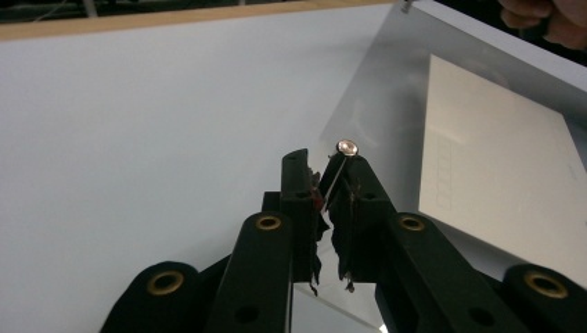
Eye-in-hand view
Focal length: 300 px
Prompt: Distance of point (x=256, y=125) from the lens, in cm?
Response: About 23.6 cm.

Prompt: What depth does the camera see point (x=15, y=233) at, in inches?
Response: About 5.9 in.

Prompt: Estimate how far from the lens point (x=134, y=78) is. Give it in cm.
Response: About 25.6 cm.

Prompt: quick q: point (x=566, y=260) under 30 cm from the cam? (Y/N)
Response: Y.

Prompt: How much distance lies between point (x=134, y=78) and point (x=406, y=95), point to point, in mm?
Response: About 256 mm.

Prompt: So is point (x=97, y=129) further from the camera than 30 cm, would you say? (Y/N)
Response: N.

